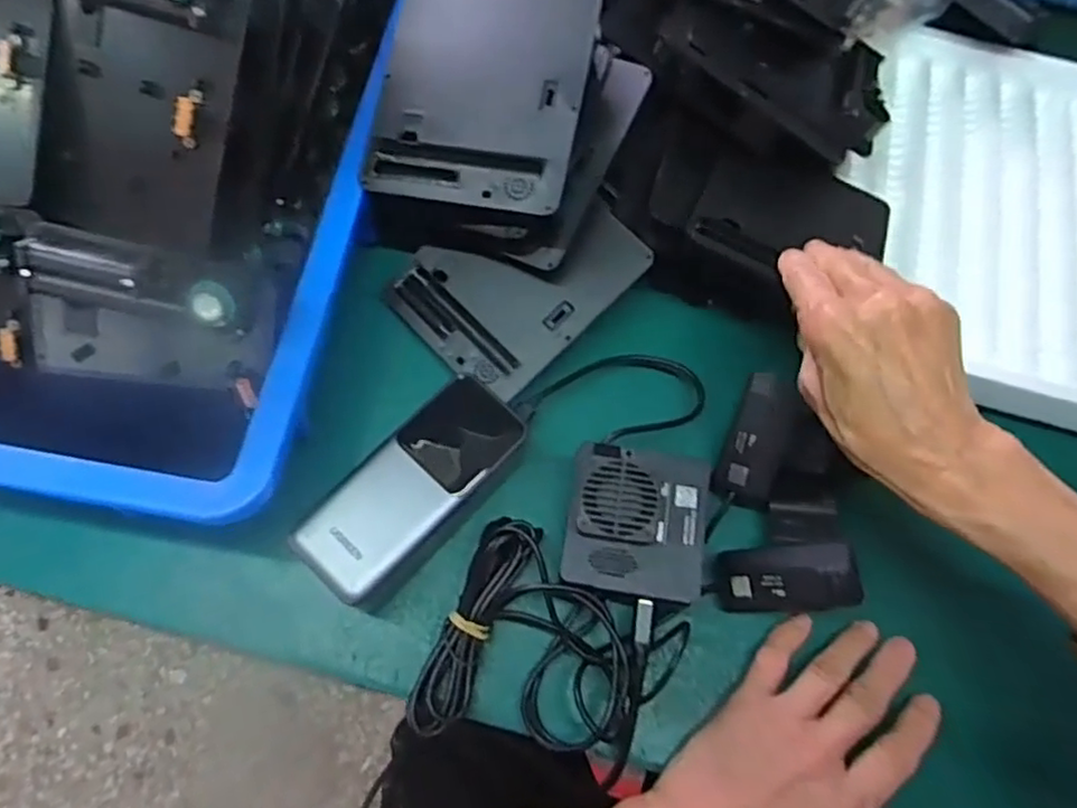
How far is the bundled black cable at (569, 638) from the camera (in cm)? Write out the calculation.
Opposite edges: (520, 519), (424, 736)
Physical span ≈ 12.4 cm
Span in the image = √((520 − 424)² + (736 − 519)²) = 237 px
Focal length ≈ 710 px
Distance from the camera = focal length × physical span / span in the image = 710 × 12.4 / 237 = 37.1 cm
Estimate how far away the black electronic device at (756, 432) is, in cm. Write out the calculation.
Opposite edges: (782, 381), (734, 500)
Physical span ≈ 7.1 cm
Span in the image = √((782 − 734)² + (500 − 381)²) = 128 px
Distance from the camera = focal length × physical span / span in the image = 710 × 7.1 / 128 = 39.4 cm
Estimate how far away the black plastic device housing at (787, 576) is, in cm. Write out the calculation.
Opposite edges: (714, 581), (859, 574)
Physical span ≈ 7.6 cm
Span in the image = √((859 − 714)² + (581 − 574)²) = 145 px
Distance from the camera = focal length × physical span / span in the image = 710 × 7.6 / 145 = 37.2 cm
